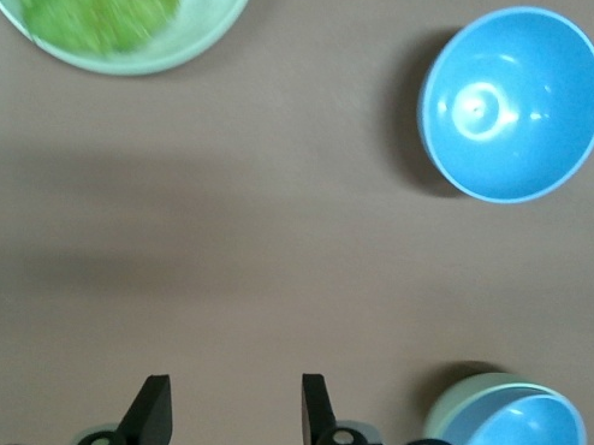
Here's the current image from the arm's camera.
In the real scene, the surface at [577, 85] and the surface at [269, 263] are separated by 267 millimetres, point to point.
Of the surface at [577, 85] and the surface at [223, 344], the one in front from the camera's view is the surface at [577, 85].
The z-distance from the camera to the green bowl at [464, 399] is 394 millimetres.
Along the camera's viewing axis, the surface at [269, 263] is 394 millimetres out.
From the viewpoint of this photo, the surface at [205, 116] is 360 millimetres away.
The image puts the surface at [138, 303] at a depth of 385 millimetres.
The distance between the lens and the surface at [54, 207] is 358 millimetres.
